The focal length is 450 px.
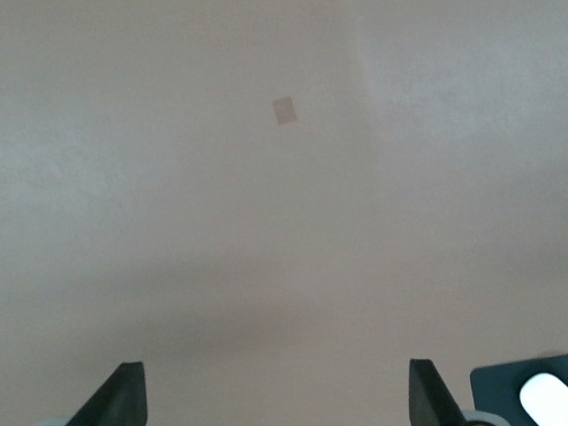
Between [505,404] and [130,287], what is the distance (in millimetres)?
491

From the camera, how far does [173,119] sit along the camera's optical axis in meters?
0.550

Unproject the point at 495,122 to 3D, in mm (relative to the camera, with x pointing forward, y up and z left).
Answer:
(518, 108, -254)

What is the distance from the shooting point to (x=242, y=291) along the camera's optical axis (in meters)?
0.562

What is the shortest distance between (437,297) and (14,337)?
0.539 meters

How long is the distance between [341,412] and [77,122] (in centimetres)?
49.0

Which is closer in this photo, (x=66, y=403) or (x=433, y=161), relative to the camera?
(x=433, y=161)

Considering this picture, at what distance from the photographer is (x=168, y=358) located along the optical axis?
57.8cm

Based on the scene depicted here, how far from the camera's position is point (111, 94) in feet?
1.813

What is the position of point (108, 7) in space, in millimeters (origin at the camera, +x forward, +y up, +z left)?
(542, 249, 212)

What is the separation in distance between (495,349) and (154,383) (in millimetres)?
432

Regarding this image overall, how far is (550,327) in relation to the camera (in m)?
0.534

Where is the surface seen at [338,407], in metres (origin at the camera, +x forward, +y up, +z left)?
(0.566, -0.245, -0.069)

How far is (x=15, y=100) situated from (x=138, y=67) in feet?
0.528

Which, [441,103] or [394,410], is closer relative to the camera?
[441,103]

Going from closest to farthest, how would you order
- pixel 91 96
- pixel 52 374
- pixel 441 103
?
pixel 441 103, pixel 91 96, pixel 52 374

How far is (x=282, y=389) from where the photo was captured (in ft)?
1.868

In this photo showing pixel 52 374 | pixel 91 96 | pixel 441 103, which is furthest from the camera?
pixel 52 374

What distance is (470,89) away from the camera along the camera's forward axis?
516 millimetres

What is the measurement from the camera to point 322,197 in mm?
544

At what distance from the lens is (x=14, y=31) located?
0.555 meters

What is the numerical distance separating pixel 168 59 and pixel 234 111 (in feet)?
0.332

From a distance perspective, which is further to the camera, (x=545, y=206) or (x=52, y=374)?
(x=52, y=374)
